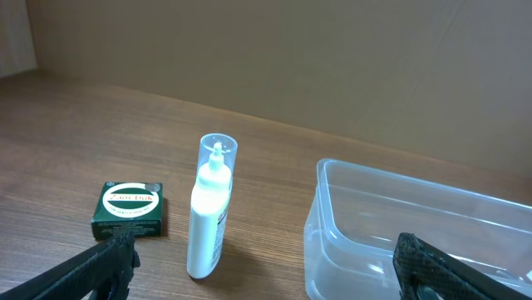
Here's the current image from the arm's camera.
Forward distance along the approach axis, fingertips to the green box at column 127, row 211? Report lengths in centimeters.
15 cm.
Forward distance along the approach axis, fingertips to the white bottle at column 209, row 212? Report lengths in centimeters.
10 cm.
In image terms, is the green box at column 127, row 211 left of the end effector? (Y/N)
Y.
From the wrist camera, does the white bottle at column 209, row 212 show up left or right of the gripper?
Left.
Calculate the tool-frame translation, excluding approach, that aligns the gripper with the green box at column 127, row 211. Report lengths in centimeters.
Left 14 cm; down 11 cm.
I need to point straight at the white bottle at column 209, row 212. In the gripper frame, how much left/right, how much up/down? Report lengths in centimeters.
Left 4 cm; down 6 cm.
